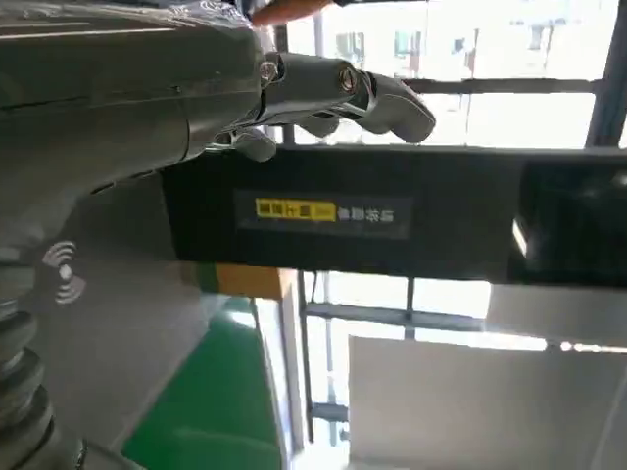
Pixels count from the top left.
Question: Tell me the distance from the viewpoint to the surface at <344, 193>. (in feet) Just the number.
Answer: 1.5

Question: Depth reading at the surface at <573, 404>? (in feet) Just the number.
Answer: 9.8

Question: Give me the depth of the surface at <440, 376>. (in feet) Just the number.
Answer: 10.6

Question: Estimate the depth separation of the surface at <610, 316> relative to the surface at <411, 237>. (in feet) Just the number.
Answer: 7.3

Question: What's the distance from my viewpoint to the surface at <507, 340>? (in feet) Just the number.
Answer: 9.7

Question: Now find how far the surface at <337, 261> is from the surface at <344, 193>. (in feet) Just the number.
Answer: 0.3

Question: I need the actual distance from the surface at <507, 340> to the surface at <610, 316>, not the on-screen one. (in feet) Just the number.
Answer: 2.2

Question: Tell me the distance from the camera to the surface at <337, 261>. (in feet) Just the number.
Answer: 1.6

